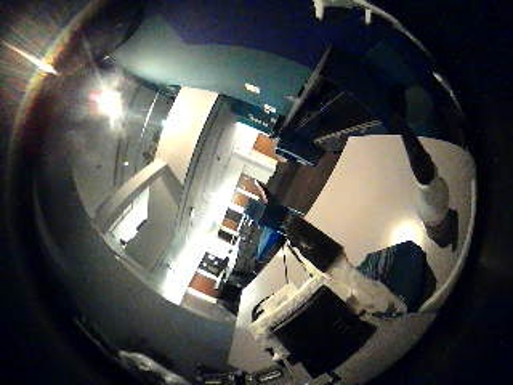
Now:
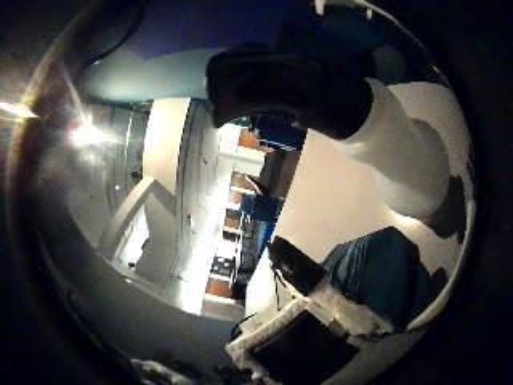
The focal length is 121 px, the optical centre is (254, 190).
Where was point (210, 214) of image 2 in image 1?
[211, 210]
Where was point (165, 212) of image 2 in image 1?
[169, 199]
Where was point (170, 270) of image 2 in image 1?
[161, 256]
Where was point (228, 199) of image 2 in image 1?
[231, 200]
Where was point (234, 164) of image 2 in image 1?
[245, 167]
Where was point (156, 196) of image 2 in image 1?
[164, 181]
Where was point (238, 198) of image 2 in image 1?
[240, 200]
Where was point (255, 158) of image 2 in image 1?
[267, 164]
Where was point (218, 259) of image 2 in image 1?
[209, 255]
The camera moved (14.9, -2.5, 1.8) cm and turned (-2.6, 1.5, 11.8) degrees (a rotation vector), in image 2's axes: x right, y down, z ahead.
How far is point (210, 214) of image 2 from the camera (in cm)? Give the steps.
Match in image 1: (211, 210)
Lens distortion: small
Without the rotation = (211, 210) rotated by (2.6, -1.5, -11.8) degrees = (212, 213)
Parallax in x = 212 - 210 = 2 px, too small to triangulate
Depth by eye ≈ 642.3 cm
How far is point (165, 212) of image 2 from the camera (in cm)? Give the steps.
Match in image 1: (169, 199)
Lens distortion: too large to triangulate
Depth by eye ≈ 349.9 cm
